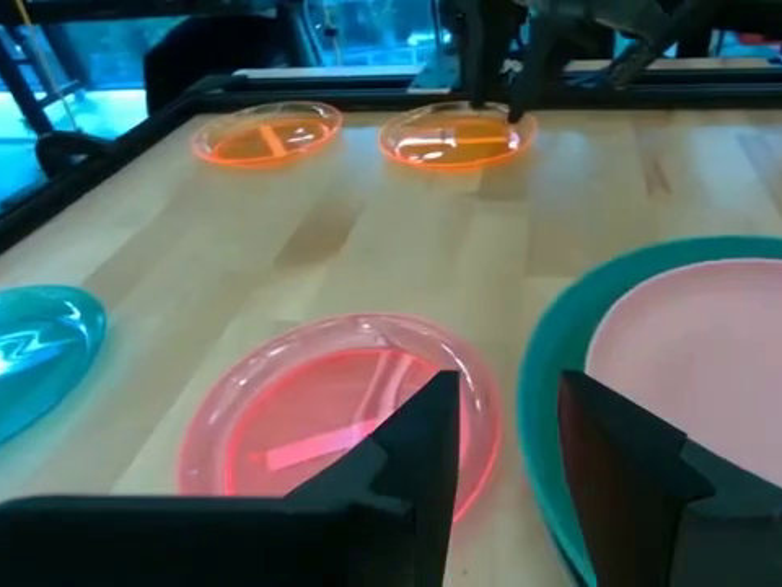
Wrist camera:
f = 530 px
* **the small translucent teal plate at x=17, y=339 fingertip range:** 373 mm
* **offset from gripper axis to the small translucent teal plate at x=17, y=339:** left 296 mm / down 85 mm
